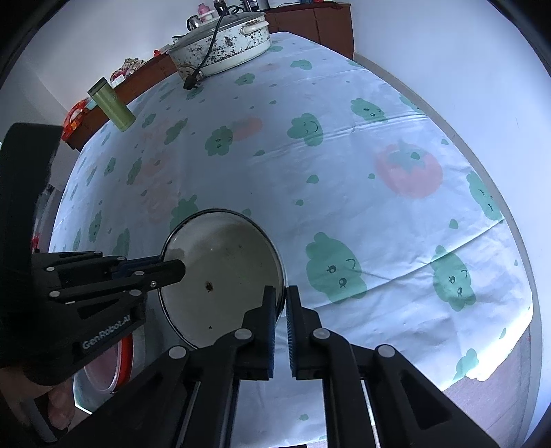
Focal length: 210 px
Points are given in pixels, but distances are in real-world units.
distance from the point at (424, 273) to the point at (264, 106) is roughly 31.0 cm
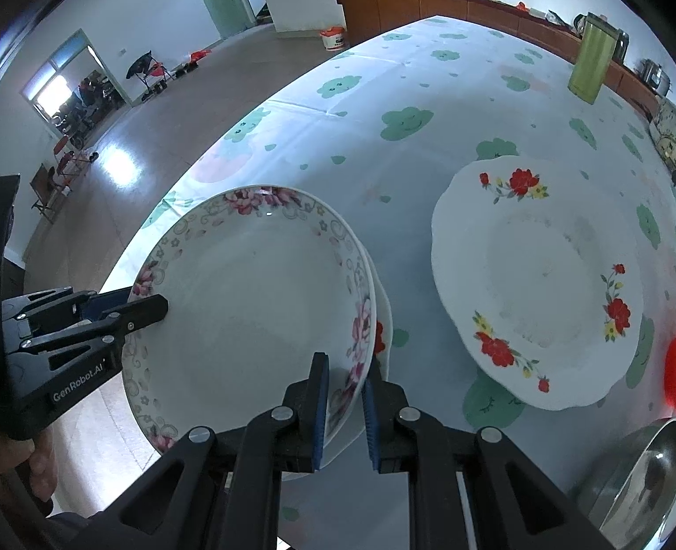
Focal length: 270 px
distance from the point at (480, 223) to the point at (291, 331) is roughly 14.1 cm
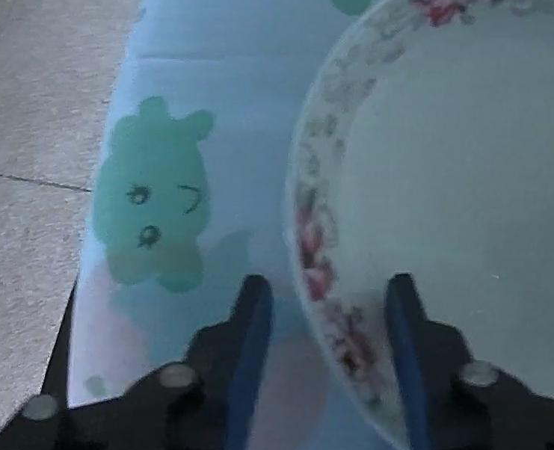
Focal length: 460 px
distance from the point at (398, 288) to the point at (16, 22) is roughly 150.6 cm
